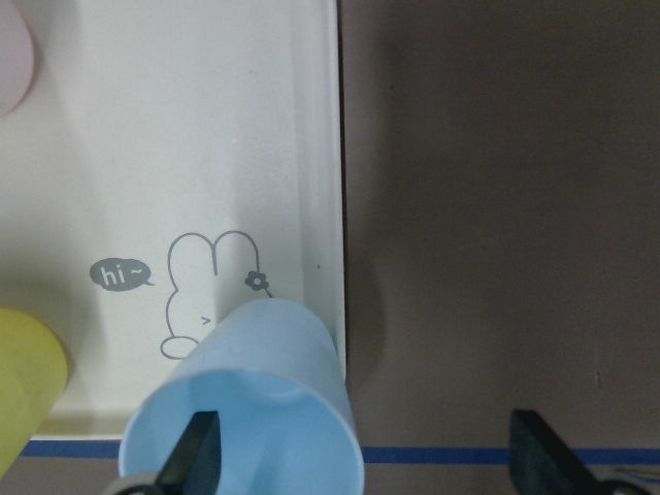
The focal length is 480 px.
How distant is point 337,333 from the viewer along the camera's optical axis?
219 mm

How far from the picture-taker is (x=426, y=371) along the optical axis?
23.6 centimetres

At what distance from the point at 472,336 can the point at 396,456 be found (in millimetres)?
77

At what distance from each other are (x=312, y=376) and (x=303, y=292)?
0.070 metres

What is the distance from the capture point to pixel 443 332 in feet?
0.754

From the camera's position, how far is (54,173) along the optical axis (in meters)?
0.210

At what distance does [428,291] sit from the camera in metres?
0.224

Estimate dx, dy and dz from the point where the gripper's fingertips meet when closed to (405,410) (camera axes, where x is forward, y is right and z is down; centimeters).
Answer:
(8.2, 2.5, 2.4)

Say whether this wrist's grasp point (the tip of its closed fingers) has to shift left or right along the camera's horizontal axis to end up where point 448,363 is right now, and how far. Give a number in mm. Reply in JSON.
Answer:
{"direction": "right", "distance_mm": 44}

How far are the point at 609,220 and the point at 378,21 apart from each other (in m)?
0.133

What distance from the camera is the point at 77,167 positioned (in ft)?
0.686

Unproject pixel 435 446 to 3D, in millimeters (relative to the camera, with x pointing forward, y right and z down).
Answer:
(247, 53, 102)

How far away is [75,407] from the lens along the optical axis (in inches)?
9.49

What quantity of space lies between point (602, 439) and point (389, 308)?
133 millimetres

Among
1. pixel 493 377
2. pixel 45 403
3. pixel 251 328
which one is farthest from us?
pixel 493 377

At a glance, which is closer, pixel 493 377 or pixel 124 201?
pixel 124 201

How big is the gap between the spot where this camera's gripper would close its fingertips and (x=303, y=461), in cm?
5.2

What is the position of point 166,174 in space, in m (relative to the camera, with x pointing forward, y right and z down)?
(0.210, -0.073, -0.033)

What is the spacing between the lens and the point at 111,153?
207mm

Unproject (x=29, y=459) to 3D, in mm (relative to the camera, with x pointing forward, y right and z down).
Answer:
(253, -161, 112)

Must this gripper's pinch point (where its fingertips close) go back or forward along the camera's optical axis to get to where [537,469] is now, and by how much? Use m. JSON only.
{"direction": "back", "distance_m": 0.034}

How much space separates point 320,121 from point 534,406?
0.175m

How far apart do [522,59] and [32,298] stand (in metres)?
0.244

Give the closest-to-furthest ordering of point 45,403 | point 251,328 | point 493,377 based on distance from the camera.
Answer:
1. point 251,328
2. point 45,403
3. point 493,377

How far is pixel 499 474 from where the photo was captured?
0.825ft

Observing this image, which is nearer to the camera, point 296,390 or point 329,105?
point 329,105
